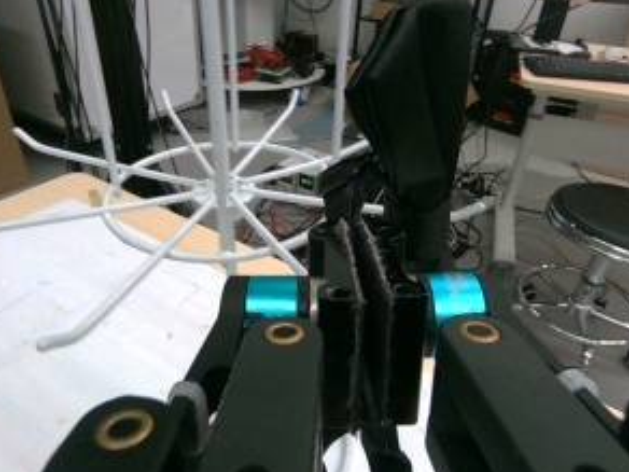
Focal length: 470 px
### How far does the point at (16, 177) lie from the point of view of this shot (m)? Round it. Format: JSON
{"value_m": 1.8}

### What distance is the point at (546, 115) from the camera at (m)? Round it. Format: JSON
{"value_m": 1.7}

### Please report the distance between the lens and the point at (33, 169). Measure in m. Round it. Format: JSON
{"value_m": 1.9}

### Depth to the point at (117, 113), please. Measure in m. Round it. Format: JSON
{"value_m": 1.3}

### please estimate depth for the point at (37, 24)
Measure in m. Round it. Format: JSON
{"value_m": 1.8}

### Depth comparison between the point at (610, 24) and the point at (375, 287): which is farther? Format: JSON
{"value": "point at (610, 24)"}

